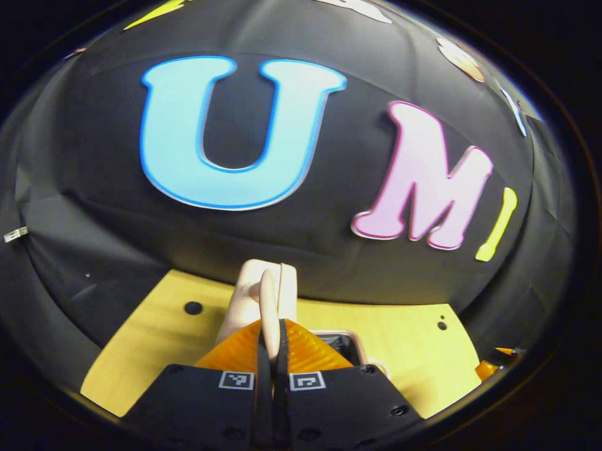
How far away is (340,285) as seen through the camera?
503 mm

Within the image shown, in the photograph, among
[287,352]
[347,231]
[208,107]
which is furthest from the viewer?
[347,231]

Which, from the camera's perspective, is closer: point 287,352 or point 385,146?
point 287,352

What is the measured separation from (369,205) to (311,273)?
22.3 centimetres

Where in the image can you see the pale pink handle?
[268, 290]

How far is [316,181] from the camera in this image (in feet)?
1.06

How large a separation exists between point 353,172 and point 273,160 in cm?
13.5

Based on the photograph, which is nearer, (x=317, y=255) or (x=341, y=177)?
(x=341, y=177)

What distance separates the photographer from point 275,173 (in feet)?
0.99

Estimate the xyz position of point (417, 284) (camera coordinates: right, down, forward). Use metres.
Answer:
(0.359, 0.195, 0.513)

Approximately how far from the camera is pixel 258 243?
391 mm

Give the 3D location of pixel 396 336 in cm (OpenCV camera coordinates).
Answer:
(32.5, 39.8, 50.3)

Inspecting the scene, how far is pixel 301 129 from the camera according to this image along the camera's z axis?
0.27 metres

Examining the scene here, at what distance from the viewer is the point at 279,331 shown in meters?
0.10

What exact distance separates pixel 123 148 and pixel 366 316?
82.1 cm

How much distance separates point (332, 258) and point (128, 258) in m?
0.60

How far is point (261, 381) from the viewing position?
0.06 m

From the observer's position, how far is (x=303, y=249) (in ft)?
1.33
